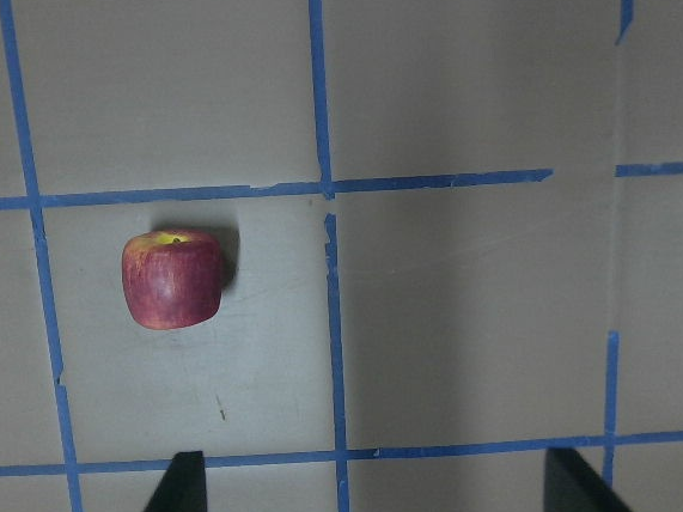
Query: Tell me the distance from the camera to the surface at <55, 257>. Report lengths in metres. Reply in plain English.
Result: Its depth is about 0.456 m.
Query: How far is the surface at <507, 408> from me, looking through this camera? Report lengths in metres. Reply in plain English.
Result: It's roughly 0.493 m from the lens.
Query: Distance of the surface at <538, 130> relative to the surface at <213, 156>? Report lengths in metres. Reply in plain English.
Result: approx 0.263 m
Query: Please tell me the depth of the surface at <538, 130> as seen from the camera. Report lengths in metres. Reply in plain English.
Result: It's 0.452 m away.
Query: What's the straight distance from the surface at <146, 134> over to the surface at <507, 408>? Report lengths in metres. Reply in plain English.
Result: My estimate is 0.385 m.
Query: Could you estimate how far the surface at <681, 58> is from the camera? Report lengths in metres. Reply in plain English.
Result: Around 0.446 m.
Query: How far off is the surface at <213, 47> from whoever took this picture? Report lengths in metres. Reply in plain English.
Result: I'd say 0.432 m.
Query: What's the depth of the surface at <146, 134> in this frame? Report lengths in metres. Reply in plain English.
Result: I'd say 0.442 m.
